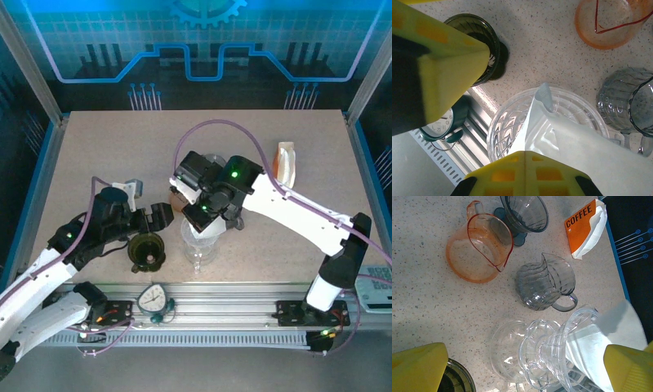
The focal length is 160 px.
measured depth of point (517, 66): 30.6 cm.
point (555, 62) camera distance: 29.5 cm.
camera-to-point (633, 81) distance: 21.7 cm.
point (545, 73) z distance from camera: 30.0 cm.
point (608, 35) / point (633, 81) distance: 10.5 cm.
spatial distance point (517, 66) to point (545, 73): 5.6 cm.
sensor-to-point (608, 35) distance: 27.5 cm.
range to point (582, 71): 28.9 cm.
